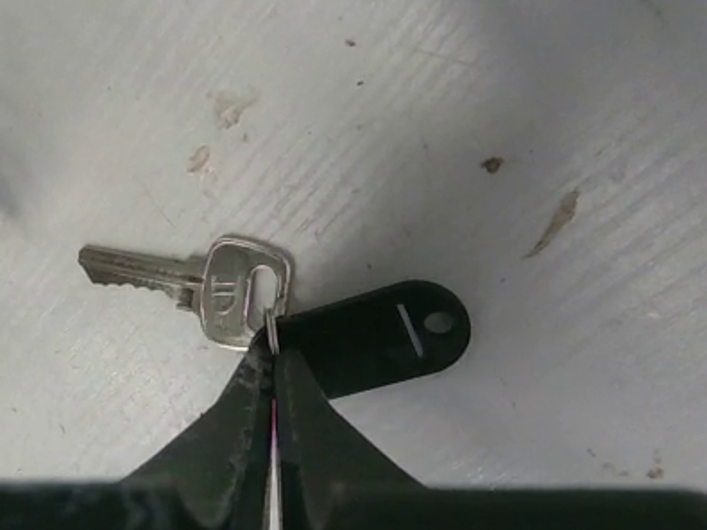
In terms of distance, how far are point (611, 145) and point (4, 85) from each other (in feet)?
0.421

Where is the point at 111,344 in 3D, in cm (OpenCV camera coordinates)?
(-6.0, 2.0, 16.8)

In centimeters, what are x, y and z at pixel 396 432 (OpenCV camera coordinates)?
(0.9, 3.8, 15.8)

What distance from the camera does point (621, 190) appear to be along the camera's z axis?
13.2cm

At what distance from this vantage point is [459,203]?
0.456 ft

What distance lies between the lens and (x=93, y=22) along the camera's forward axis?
0.467 ft

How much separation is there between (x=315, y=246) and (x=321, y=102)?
3.0 cm

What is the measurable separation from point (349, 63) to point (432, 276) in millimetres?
45

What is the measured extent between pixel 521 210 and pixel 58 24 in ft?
0.341

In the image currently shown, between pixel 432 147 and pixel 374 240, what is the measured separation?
0.073ft

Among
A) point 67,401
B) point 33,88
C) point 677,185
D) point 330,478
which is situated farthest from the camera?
point 67,401

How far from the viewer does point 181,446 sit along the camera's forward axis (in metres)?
0.089

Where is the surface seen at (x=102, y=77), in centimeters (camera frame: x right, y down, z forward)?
(-5.4, -4.0, 14.6)

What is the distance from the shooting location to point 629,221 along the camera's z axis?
134 mm

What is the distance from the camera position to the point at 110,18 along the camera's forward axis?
14.2cm

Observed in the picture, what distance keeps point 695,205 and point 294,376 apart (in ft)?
0.255

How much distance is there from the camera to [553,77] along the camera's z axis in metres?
0.128

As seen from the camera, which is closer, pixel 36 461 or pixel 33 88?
pixel 33 88

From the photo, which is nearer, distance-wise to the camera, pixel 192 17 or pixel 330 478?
pixel 330 478

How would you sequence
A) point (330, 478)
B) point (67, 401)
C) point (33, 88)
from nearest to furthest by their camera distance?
point (330, 478), point (33, 88), point (67, 401)

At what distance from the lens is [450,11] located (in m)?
0.128

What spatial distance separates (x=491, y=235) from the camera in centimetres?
14.0
